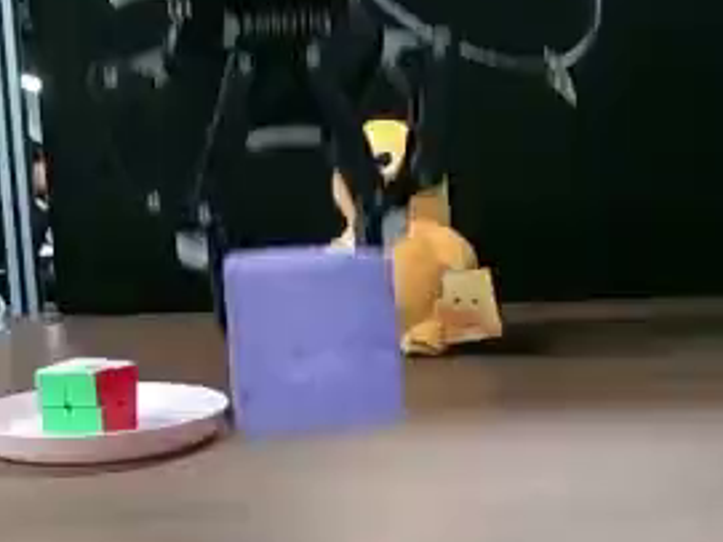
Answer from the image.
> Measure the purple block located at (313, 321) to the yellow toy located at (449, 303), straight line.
Roughly 706 millimetres in a straight line.
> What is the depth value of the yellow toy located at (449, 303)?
1031 millimetres, roughly.
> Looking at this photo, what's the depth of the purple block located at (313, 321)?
Roughly 344 millimetres.
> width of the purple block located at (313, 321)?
About 56 millimetres across.
